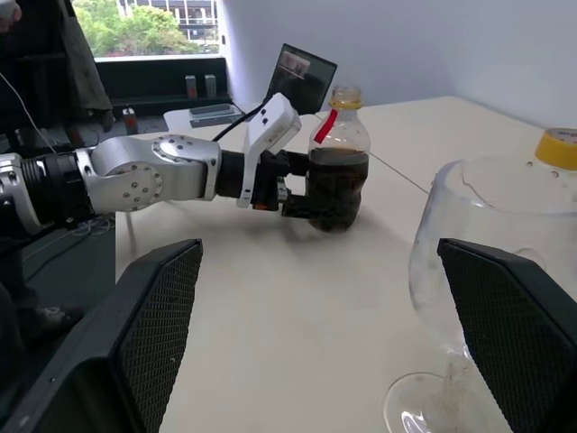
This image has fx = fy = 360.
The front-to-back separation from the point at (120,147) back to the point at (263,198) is 57 millimetres.
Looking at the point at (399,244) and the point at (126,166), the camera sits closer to the point at (126,166).
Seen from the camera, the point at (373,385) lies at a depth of 256 millimetres.
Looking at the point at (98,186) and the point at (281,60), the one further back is the point at (281,60).
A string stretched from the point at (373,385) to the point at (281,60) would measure 876 millimetres.
